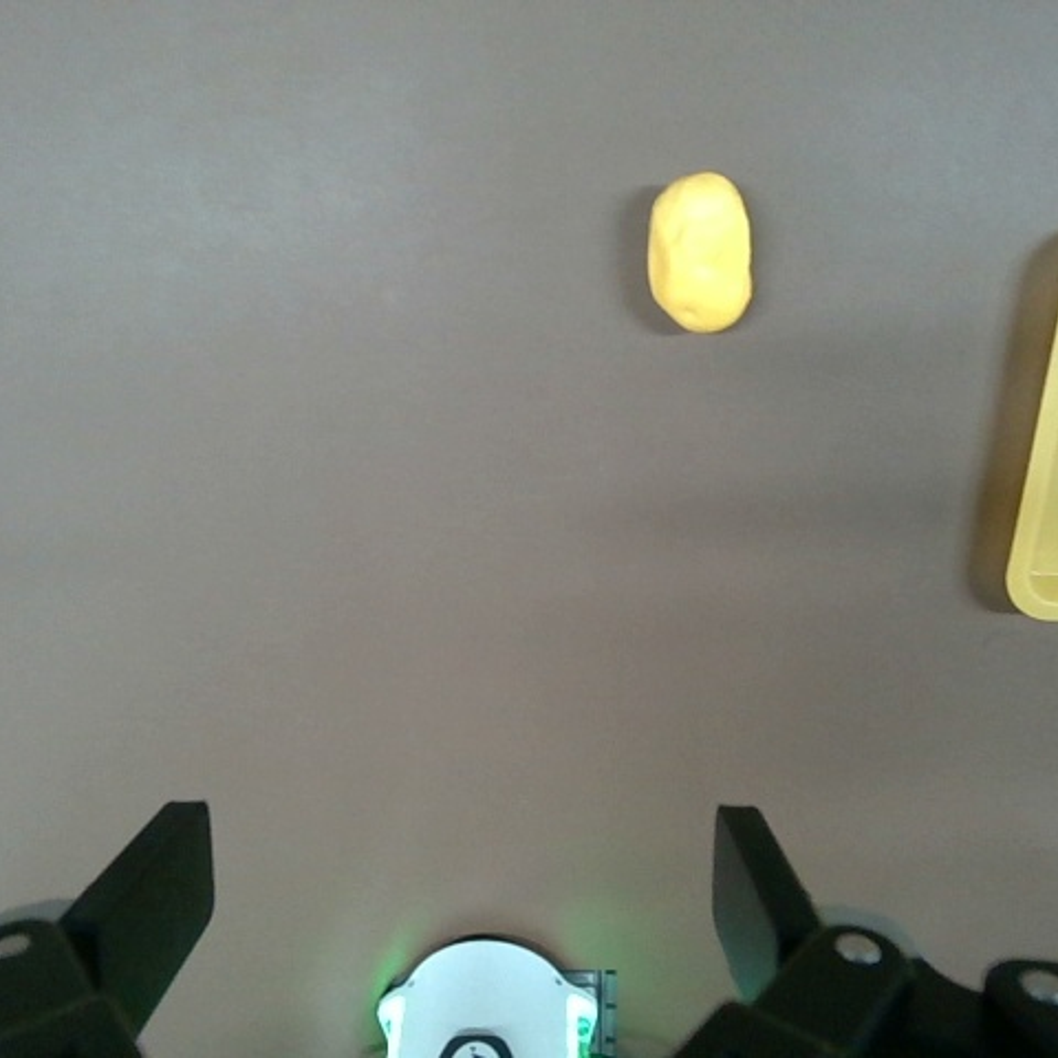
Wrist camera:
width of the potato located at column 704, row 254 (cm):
6.1
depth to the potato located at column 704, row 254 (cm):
49.1
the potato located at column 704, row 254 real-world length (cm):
9.1
